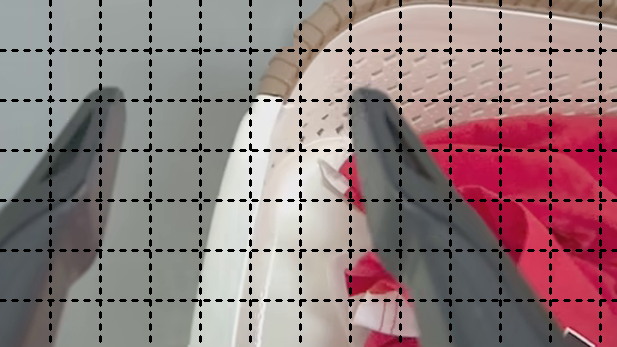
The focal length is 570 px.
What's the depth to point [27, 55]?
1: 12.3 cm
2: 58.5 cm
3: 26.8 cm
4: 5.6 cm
3
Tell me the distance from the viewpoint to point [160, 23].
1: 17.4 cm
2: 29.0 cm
2
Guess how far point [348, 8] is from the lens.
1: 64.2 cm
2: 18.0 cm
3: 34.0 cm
2
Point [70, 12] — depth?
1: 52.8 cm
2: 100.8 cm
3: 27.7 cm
3
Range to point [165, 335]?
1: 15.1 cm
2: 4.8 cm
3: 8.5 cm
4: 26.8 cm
4
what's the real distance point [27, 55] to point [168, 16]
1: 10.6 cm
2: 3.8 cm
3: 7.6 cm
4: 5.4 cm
3
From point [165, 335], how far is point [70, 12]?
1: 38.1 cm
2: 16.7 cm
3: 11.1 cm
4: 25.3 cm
2
